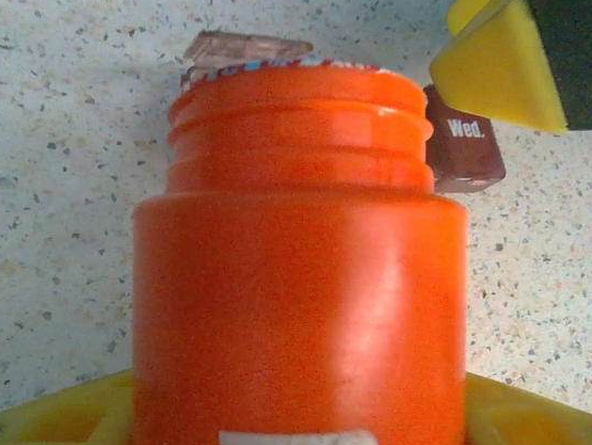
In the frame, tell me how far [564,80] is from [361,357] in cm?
8.8

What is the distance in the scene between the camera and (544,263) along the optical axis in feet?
0.584

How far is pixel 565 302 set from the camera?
0.174 m

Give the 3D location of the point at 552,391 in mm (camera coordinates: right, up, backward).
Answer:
(96, -63, -157)

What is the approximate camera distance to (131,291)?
0.400 ft

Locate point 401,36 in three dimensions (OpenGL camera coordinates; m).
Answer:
(0.049, 0.086, -0.197)

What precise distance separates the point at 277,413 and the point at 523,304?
14.9cm

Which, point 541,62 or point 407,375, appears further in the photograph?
point 541,62

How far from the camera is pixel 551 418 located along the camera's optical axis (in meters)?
0.063

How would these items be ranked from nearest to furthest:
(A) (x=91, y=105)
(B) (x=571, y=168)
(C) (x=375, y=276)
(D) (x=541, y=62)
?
1. (C) (x=375, y=276)
2. (D) (x=541, y=62)
3. (A) (x=91, y=105)
4. (B) (x=571, y=168)

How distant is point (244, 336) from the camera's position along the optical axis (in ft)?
0.168

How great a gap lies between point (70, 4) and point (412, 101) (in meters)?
0.140

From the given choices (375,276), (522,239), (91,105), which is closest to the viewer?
(375,276)

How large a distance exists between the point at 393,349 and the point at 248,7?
0.529 ft

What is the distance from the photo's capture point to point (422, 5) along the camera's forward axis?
209mm

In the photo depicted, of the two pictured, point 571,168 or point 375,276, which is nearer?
point 375,276

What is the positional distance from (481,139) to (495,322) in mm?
69

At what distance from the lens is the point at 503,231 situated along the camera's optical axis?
6.95 inches

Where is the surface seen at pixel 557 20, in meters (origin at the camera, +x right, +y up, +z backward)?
(0.057, 0.044, -0.093)

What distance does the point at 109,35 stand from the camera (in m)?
0.148

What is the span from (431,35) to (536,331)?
0.141 metres

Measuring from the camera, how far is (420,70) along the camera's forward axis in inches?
7.61

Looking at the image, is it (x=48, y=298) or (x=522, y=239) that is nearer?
(x=48, y=298)
